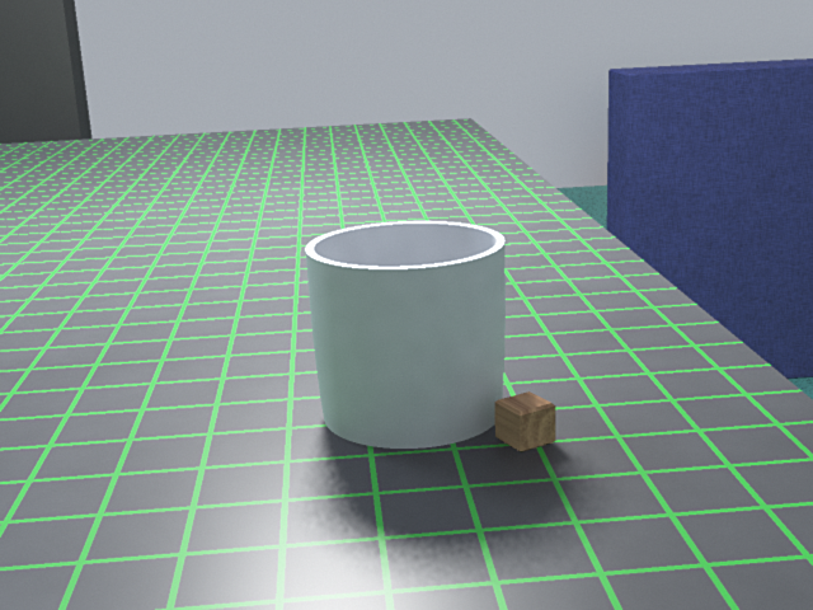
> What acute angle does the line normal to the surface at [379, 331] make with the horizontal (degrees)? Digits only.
1
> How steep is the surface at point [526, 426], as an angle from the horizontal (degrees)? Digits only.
90
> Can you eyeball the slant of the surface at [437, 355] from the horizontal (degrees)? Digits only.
88
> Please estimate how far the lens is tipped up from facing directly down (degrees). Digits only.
73
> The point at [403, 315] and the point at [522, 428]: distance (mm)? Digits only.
77
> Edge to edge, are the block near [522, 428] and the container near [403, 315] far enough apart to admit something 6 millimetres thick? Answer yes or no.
yes
